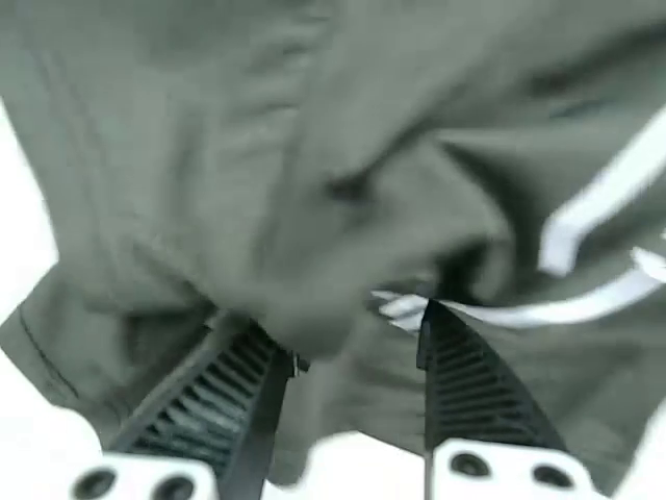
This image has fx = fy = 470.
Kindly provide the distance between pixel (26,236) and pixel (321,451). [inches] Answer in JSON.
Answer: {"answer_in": 5.7}
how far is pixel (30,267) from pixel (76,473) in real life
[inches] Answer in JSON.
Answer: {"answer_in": 4.6}
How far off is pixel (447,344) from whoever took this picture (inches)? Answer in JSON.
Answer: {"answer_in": 4.3}
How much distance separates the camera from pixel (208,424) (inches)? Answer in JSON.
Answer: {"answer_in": 3.4}
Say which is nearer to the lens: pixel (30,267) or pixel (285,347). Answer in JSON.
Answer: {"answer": "pixel (285,347)"}
